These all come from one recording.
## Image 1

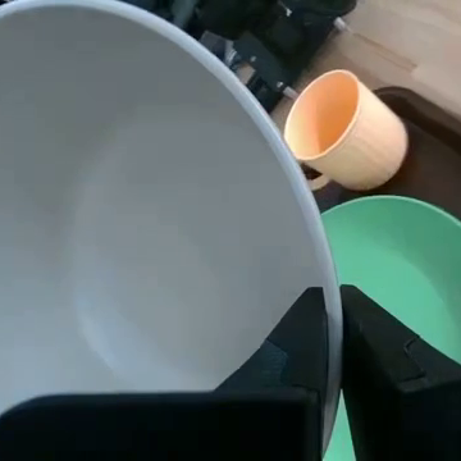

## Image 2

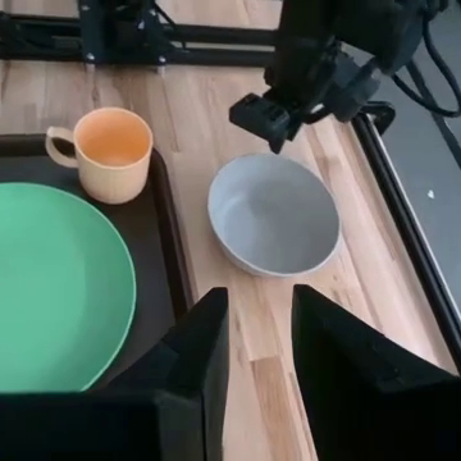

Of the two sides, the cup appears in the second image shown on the left.
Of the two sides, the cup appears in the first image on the right.
